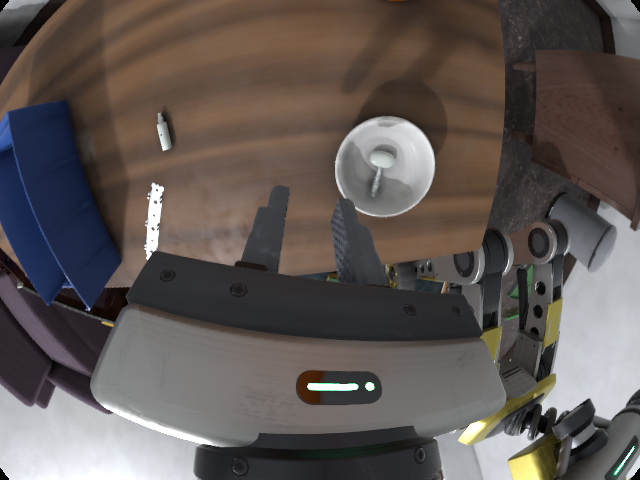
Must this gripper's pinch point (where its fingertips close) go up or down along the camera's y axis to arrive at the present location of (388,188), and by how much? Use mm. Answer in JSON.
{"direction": "up", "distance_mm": 24}

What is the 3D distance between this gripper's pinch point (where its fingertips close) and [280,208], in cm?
3.5

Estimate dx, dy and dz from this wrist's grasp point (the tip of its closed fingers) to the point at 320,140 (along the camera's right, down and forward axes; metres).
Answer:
(0.006, -0.062, 0.038)

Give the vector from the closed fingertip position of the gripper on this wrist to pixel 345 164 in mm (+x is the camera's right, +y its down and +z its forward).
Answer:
(27, -40, 38)

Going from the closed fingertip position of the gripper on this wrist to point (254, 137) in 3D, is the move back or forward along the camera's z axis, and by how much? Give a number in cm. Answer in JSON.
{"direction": "forward", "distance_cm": 3.2}

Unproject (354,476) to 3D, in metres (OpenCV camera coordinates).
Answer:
(0.005, 0.037, 0.023)

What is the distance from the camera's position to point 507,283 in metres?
1.02

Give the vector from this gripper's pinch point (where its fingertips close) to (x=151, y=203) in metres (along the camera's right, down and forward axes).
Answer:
(-0.172, -0.016, 0.053)

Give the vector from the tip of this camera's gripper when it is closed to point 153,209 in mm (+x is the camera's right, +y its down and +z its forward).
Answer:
(-172, -10, 57)

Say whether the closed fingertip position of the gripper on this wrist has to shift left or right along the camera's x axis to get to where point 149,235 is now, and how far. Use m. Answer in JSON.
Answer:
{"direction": "left", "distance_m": 0.191}

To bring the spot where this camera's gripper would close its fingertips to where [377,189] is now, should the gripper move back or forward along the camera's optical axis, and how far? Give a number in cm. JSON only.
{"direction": "forward", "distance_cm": 5.5}

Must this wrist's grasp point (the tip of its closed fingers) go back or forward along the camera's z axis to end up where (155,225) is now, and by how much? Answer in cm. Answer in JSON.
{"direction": "forward", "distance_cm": 6.7}

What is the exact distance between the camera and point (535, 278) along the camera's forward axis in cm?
40.3

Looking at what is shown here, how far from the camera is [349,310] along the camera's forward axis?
62mm

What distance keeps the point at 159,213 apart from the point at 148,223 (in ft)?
0.08

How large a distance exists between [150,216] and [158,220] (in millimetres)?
11

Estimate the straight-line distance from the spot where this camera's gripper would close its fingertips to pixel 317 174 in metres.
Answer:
0.07

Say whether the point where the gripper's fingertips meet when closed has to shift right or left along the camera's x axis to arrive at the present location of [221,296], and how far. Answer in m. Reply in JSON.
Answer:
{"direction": "left", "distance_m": 0.019}

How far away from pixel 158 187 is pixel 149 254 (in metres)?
0.09

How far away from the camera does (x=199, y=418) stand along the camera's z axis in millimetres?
31
